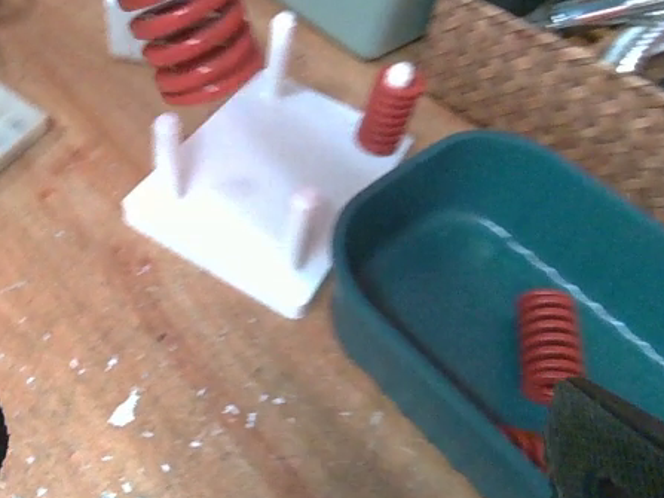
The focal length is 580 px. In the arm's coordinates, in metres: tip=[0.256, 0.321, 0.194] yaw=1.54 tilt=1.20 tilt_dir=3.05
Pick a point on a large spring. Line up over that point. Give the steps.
Large spring: pixel (202, 48)
Where the gripper would land: below the image
Offset right in the image ≈ -0.019 m
Offset up in the image ≈ 0.078 m
Image right, in the arm's axes = (cos(yaw), sin(yaw)) = (cos(1.54), sin(1.54)) = (0.031, 1.000)
Image up, in the arm's axes = (-sin(yaw), cos(yaw)) = (-1.000, 0.031)
Move = offset right × image right + offset up × image up = -0.019 × (0.031, 1.000) + 0.078 × (-1.000, 0.031) = (-0.079, -0.017) m
Goal = tip + move = (0.256, 0.321) + (-0.079, -0.017) = (0.177, 0.304) m
Length of the move = √((-0.079)² + (-0.017)²) = 0.081 m
Lined up already (within 0.02 m)? 0.081 ≥ 0.02, so no
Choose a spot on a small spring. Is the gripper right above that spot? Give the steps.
Small spring: pixel (551, 353)
Where the gripper would land: below the image
Offset right in the image ≈ 0.158 m
Offset up in the image ≈ 0.098 m
Image right, in the arm's axes = (cos(yaw), sin(yaw)) = (cos(1.54), sin(1.54)) = (0.031, 1.000)
Image up, in the arm's axes = (-sin(yaw), cos(yaw)) = (-1.000, 0.031)
Move = offset right × image right + offset up × image up = 0.158 × (0.031, 1.000) + 0.098 × (-1.000, 0.031) = (-0.093, 0.161) m
Goal = tip + move = (0.256, 0.321) + (-0.093, 0.161) = (0.163, 0.482) m
Length of the move = √((-0.093)² + 0.161²) = 0.186 m
Lined up (within 0.02 m)? 0.186 ≥ 0.02, so no
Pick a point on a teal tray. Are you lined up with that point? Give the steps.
Teal tray: pixel (486, 219)
Where the gripper would land: below the image
Offset right in the image ≈ 0.154 m
Offset up in the image ≈ 0.196 m
Image right, in the arm's axes = (cos(yaw), sin(yaw)) = (cos(1.54), sin(1.54)) = (0.031, 1.000)
Image up, in the arm's axes = (-sin(yaw), cos(yaw)) = (-1.000, 0.031)
Move = offset right × image right + offset up × image up = 0.154 × (0.031, 1.000) + 0.196 × (-1.000, 0.031) = (-0.191, 0.160) m
Goal = tip + move = (0.256, 0.321) + (-0.191, 0.160) = (0.065, 0.481) m
Length of the move = √((-0.191)² + 0.160²) = 0.249 m
Lined up (within 0.02 m)? 0.249 ≥ 0.02, so no
